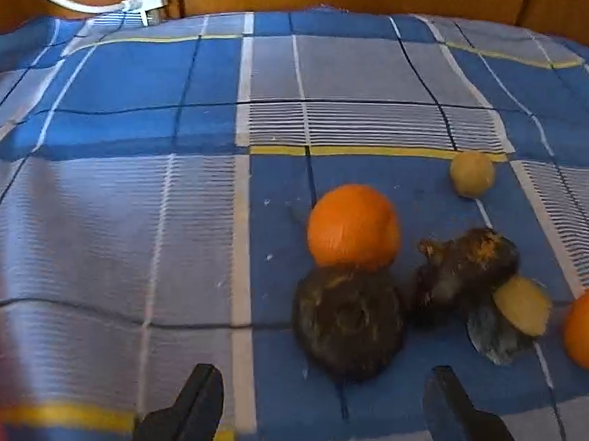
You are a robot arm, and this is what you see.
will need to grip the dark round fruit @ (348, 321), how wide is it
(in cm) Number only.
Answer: 4.3
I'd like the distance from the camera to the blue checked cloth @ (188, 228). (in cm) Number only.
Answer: 19.8
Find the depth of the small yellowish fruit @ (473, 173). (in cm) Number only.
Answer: 22.2
